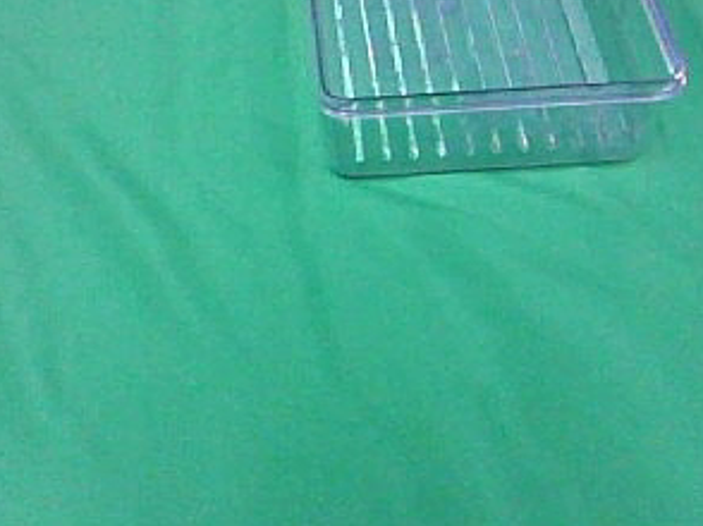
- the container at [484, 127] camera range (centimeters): 46.1
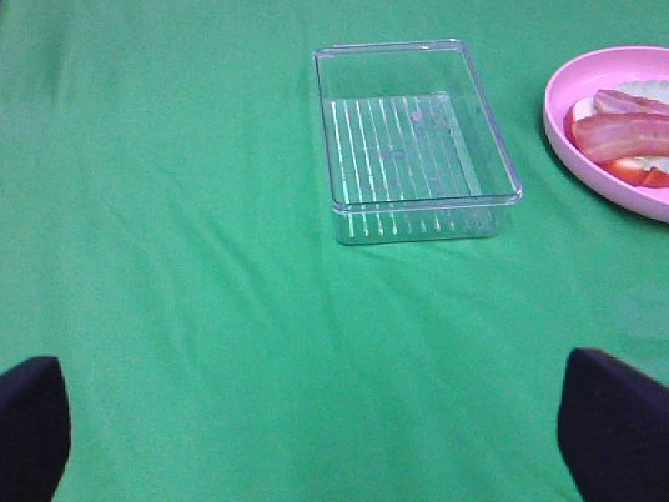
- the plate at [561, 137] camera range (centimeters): 49.7
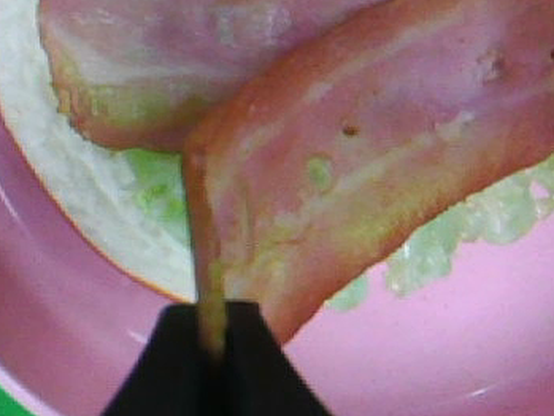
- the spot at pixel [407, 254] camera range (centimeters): 17.2
